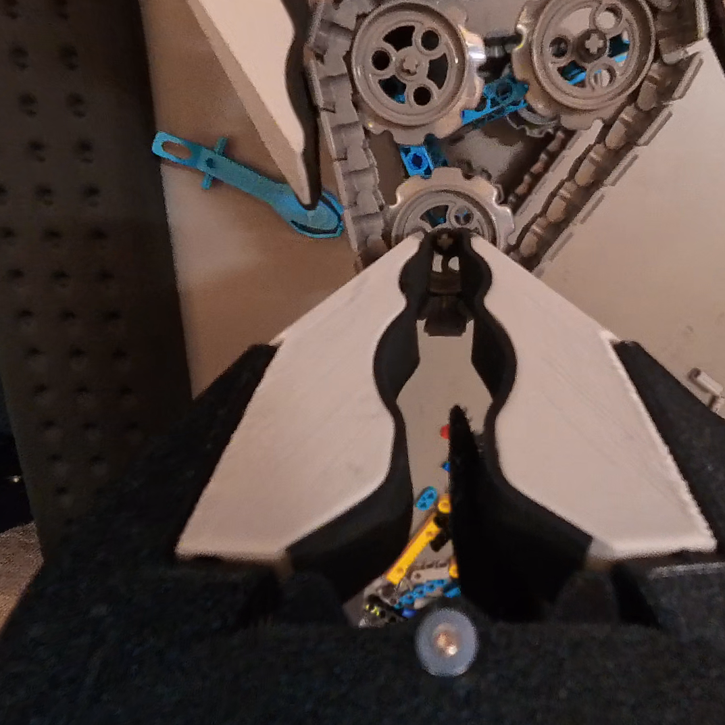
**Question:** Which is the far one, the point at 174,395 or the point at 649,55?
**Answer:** The point at 174,395.

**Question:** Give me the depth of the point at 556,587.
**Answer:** 0.071 m.

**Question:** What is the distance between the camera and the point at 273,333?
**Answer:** 0.321 m.

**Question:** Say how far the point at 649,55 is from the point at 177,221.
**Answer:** 0.253 m.

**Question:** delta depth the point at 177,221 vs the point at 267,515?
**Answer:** 0.233 m.

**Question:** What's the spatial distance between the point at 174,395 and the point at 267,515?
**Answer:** 0.275 m.

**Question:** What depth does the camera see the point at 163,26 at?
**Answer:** 0.269 m.

